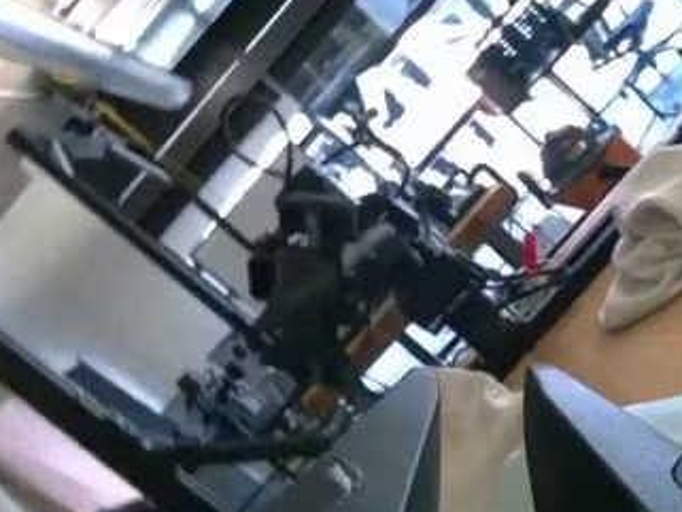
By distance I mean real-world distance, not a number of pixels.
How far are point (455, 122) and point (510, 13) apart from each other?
0.73 metres

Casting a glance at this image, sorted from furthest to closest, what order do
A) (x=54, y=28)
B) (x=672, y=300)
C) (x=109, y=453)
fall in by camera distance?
(x=54, y=28) > (x=109, y=453) > (x=672, y=300)

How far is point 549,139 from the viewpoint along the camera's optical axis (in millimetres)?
3429

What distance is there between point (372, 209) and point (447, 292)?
117 millimetres

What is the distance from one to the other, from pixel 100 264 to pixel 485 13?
2746mm

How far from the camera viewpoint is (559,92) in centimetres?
416.5

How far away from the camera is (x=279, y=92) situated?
4.55 meters

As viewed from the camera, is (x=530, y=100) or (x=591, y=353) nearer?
(x=591, y=353)

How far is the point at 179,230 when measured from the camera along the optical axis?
12.257 ft

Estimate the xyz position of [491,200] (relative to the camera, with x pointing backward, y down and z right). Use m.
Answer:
(-1.899, -0.154, 0.422)

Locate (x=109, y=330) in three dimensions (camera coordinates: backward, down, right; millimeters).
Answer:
(-4205, 435, -1323)

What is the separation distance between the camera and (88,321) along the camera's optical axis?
4217mm

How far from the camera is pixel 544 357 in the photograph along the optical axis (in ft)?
2.23

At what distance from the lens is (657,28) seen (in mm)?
3993

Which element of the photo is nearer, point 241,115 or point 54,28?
point 54,28

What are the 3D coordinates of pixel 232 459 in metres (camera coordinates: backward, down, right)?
(-0.782, 0.227, -0.118)

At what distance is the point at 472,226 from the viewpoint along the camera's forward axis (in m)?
1.89

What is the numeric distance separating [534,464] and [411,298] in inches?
24.82

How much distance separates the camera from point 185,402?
219.5 centimetres

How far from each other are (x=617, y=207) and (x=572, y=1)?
3.99 metres

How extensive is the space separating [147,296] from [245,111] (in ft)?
4.35

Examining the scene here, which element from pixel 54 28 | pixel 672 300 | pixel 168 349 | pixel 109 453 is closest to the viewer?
pixel 672 300
